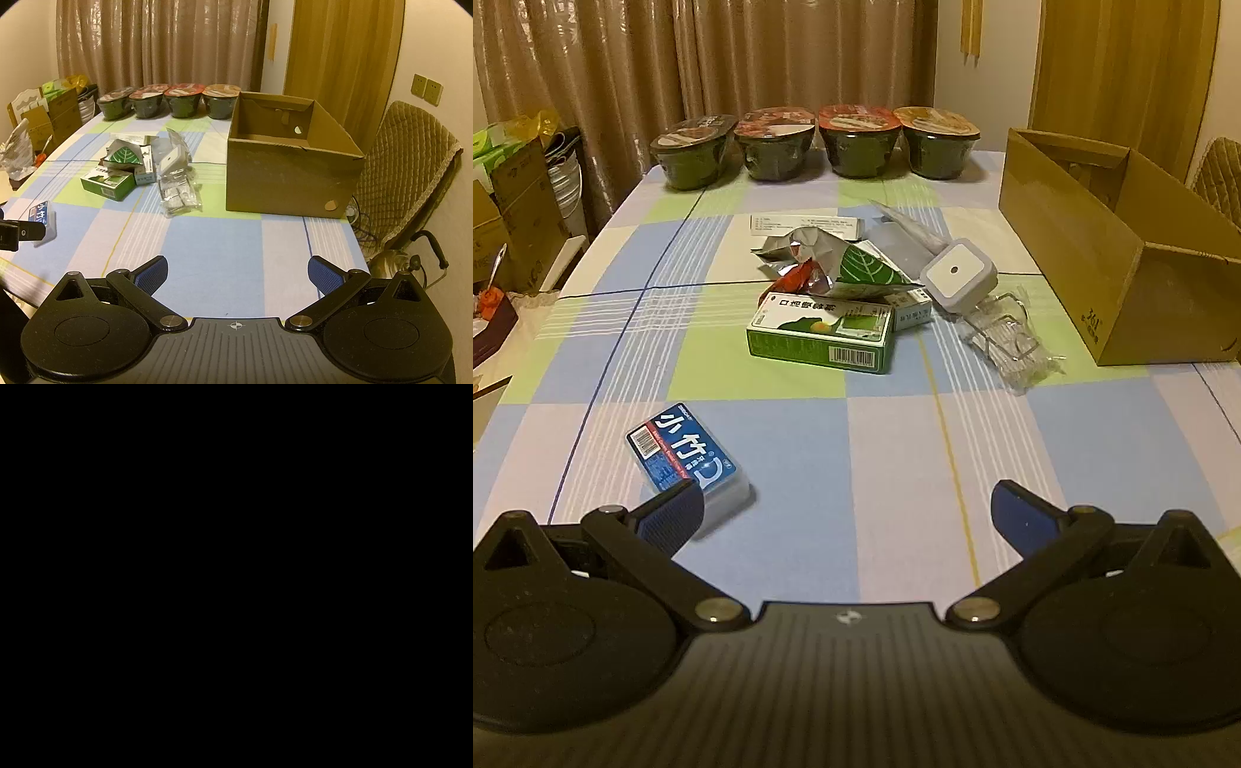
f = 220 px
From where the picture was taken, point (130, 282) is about eight centimetres away.
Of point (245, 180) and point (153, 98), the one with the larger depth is point (153, 98).
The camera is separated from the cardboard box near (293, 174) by thirty-two centimetres.
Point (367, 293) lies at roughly seven centimetres from the camera.
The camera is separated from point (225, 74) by one hundred forty-seven centimetres.
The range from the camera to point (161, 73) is one hundred forty-two centimetres.
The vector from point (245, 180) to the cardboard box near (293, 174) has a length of seven centimetres.
